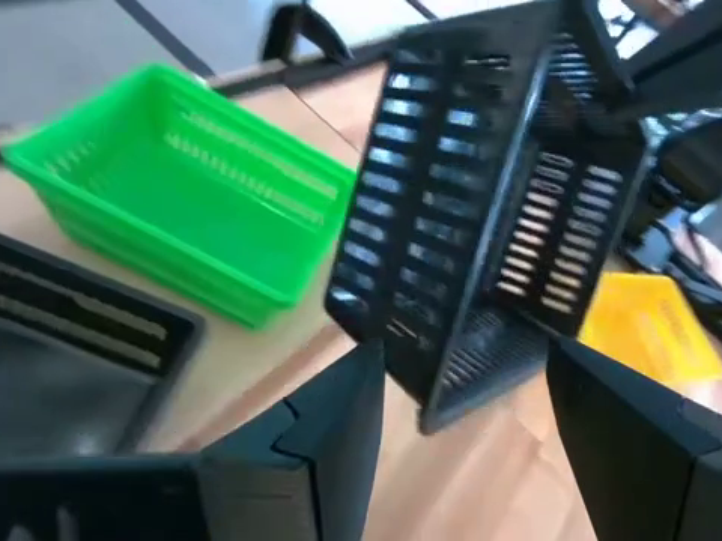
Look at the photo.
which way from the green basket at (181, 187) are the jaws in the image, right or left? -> Right
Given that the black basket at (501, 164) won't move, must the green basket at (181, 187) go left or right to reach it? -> Right
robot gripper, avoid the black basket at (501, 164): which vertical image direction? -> Down
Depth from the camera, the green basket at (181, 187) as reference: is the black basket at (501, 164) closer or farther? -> Closer
